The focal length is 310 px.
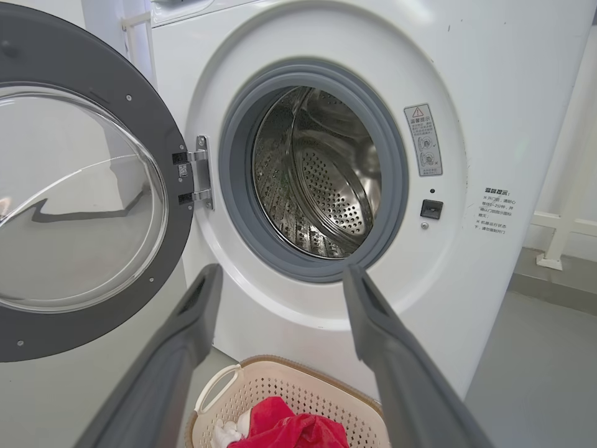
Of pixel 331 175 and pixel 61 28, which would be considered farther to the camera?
pixel 331 175

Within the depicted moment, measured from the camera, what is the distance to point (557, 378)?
686mm

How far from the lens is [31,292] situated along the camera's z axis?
378mm

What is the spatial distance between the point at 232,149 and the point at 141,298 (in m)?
0.304

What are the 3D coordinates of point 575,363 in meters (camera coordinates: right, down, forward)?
(0.632, 0.319, 0.726)

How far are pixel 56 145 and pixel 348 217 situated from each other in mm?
596

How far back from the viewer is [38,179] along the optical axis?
1.164 feet

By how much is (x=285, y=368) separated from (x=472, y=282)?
13.62 inches

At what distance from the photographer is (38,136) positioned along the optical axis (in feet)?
1.139

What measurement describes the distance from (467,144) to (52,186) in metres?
0.495

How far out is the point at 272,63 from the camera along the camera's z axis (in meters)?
0.412

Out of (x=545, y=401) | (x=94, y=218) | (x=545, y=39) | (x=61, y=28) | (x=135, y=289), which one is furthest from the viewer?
(x=545, y=401)

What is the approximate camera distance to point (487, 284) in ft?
1.139

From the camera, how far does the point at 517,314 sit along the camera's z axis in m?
0.880

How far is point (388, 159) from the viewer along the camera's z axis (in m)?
0.374

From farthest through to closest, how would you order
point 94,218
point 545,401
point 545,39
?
point 545,401
point 94,218
point 545,39

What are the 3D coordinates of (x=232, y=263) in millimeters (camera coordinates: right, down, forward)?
(-131, 78, 594)

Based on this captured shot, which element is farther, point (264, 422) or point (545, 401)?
point (545, 401)

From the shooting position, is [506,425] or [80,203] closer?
[80,203]

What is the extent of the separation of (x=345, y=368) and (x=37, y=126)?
1.824 ft

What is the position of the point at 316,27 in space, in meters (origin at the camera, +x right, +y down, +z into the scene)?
(0.021, -0.236, 0.365)

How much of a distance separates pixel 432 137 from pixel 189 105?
0.379 metres

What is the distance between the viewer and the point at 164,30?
0.473 m
